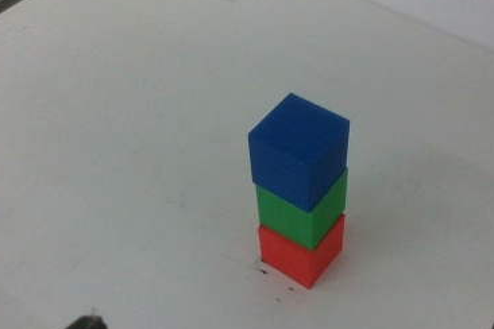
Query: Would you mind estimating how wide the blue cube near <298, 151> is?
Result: 70 mm
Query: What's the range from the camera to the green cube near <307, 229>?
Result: 435 mm
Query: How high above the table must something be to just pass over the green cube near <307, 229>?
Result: 97 mm
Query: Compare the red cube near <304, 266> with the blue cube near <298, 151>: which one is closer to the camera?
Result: the blue cube
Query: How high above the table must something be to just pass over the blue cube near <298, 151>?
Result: 151 mm
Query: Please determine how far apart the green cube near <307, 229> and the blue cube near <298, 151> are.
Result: 71 mm
